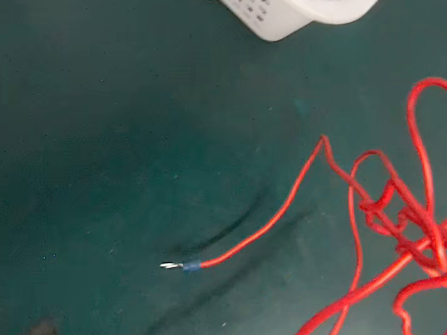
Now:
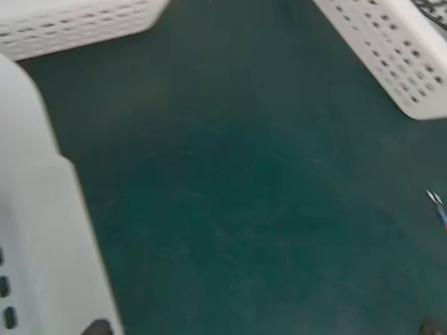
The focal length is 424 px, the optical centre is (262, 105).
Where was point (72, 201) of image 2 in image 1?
out of view
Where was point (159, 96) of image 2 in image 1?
out of view
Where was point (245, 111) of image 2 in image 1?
[89, 56]
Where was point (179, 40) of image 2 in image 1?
out of view
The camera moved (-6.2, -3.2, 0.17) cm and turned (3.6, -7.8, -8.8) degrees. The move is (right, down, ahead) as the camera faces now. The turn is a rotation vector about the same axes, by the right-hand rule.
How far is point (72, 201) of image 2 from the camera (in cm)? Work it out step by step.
In image 1: out of view, so can't triangulate
Depth ~ 16.2 cm
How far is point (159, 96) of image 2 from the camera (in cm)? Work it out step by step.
In image 1: out of view, so can't triangulate
Depth ~ 29.5 cm
